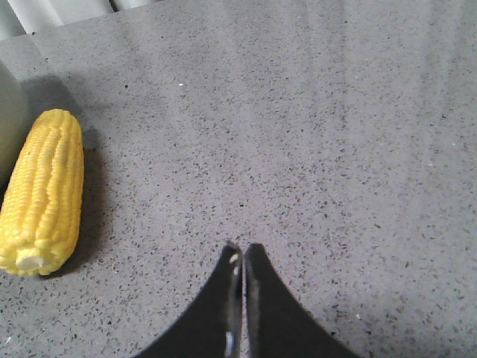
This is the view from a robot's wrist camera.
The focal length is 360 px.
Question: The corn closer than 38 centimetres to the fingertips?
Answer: yes

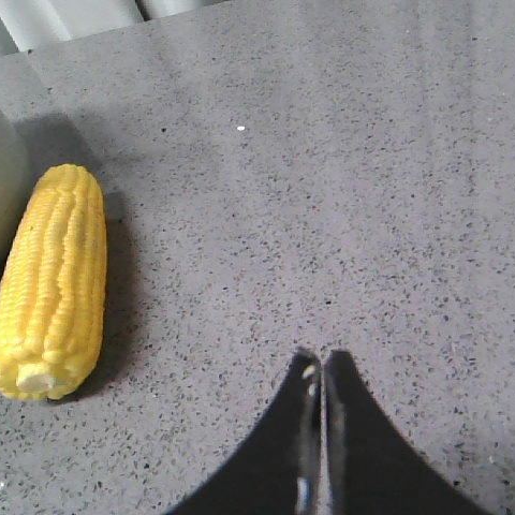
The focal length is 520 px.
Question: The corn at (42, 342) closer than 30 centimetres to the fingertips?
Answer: yes

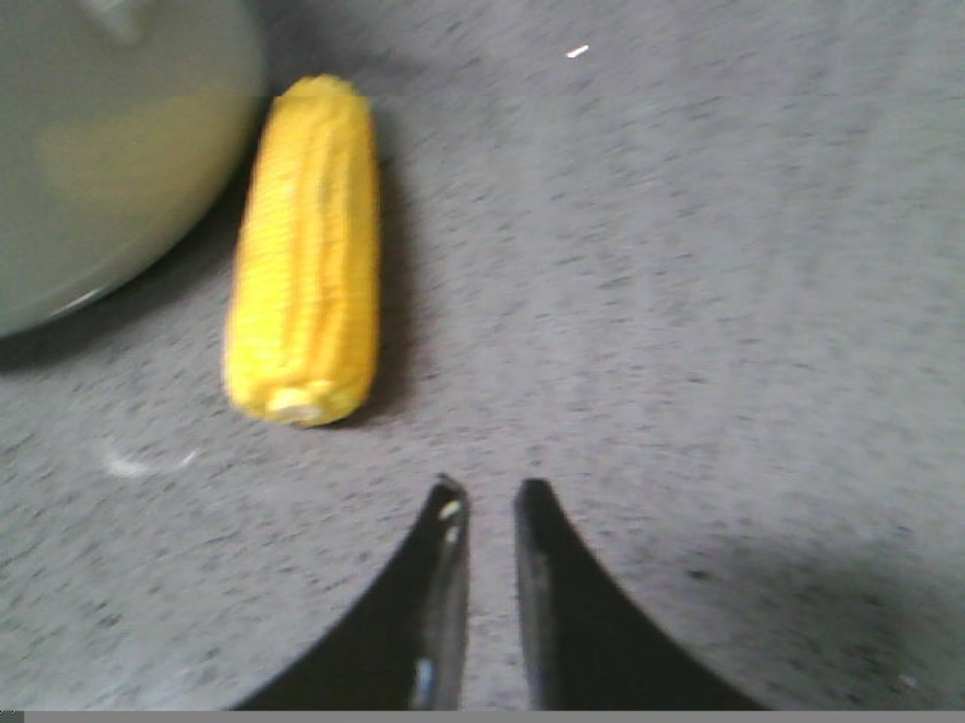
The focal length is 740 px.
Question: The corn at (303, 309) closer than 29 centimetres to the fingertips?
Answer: yes

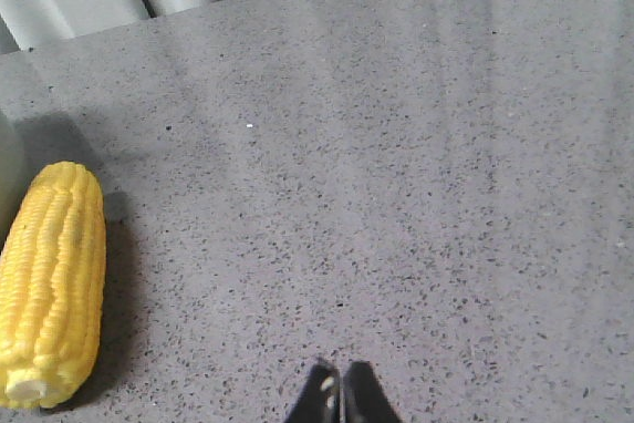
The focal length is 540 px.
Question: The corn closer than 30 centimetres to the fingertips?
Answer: yes

